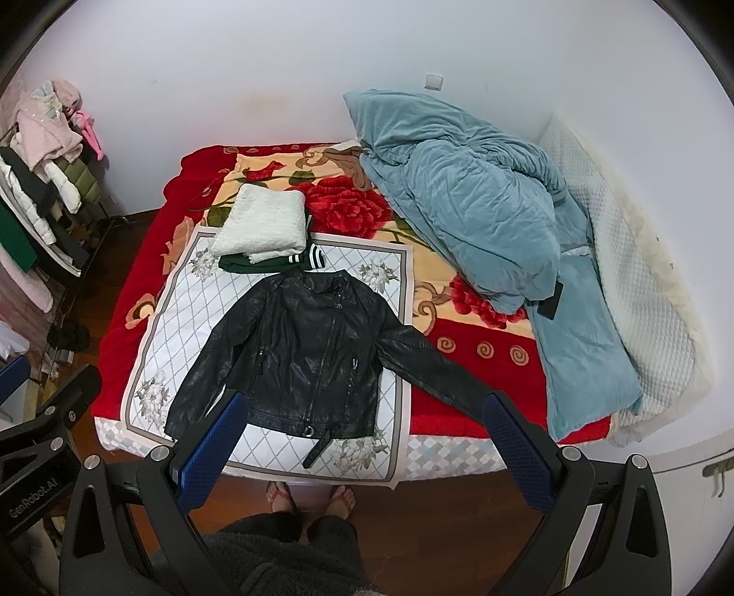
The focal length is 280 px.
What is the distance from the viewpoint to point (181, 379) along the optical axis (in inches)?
26.53

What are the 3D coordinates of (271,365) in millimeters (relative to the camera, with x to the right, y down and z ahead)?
(-240, 136, 716)

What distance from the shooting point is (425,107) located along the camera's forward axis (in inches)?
33.00

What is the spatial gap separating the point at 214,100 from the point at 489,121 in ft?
4.49

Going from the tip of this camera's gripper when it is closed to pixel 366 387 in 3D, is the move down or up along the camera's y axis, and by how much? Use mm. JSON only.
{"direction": "down", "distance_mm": 147}

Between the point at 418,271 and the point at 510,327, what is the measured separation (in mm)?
360

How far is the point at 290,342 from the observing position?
74.5 cm

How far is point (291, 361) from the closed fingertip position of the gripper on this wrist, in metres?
0.62

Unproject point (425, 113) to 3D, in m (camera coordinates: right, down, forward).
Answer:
(0.233, -0.748, 0.845)

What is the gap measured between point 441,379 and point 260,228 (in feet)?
2.23

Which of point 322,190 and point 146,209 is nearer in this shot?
point 322,190

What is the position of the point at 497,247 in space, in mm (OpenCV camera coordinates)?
(386, -193, 733)

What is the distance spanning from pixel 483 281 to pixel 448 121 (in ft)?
2.11

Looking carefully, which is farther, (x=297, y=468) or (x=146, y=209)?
(x=146, y=209)

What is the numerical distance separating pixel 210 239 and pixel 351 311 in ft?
2.00

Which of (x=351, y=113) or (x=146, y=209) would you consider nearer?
(x=351, y=113)

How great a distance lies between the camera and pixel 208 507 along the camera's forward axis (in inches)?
32.51

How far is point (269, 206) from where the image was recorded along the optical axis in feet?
2.70

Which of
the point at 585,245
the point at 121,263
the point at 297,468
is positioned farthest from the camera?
the point at 121,263

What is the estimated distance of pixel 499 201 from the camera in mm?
734

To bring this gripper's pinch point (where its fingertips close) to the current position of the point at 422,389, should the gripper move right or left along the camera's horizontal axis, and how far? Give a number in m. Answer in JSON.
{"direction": "right", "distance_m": 0.155}

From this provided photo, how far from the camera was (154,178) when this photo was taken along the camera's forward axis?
1.28 m

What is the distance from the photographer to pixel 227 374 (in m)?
0.68

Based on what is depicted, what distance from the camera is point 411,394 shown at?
717mm

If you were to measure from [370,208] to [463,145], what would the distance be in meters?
0.44

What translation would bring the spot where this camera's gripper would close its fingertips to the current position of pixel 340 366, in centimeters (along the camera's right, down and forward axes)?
(-5.8, 9.8, 59.9)

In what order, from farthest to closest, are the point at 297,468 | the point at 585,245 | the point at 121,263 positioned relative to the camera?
the point at 121,263, the point at 585,245, the point at 297,468
